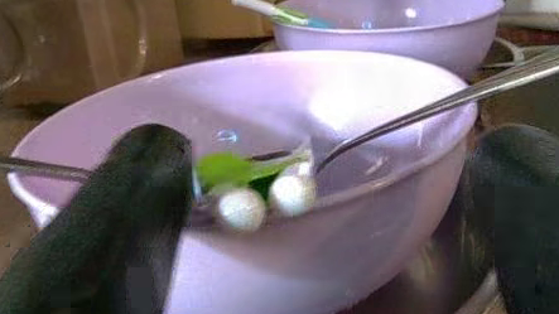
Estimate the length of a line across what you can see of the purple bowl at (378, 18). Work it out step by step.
Real span ≈ 13.8 cm
Edges: (282, 4), (493, 36)
Span in pixels = √((493 - 282)² + (36 - 4)²) = 213 px
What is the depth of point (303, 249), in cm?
11.7
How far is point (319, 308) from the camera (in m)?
0.131
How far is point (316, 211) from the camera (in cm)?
11.3
